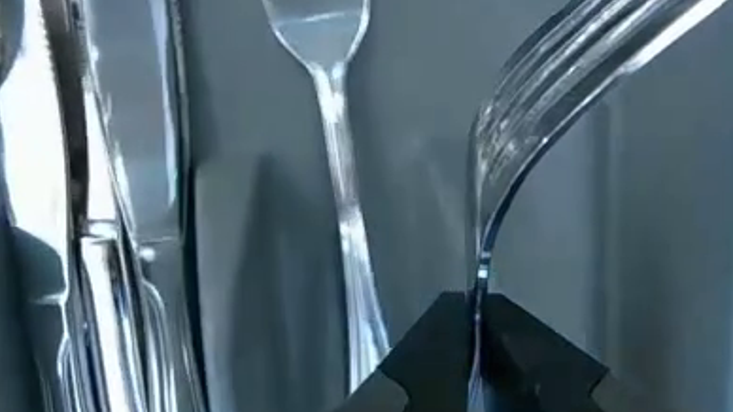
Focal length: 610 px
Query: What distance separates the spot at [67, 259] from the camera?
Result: 14.8 cm
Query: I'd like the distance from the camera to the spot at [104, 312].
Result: 14.9 cm
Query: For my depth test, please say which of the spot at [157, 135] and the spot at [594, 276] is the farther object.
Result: the spot at [594, 276]
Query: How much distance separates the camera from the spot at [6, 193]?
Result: 14.6 cm
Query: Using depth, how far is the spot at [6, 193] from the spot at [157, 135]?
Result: 3.5 cm
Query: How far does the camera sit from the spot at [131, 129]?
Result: 14.9 cm
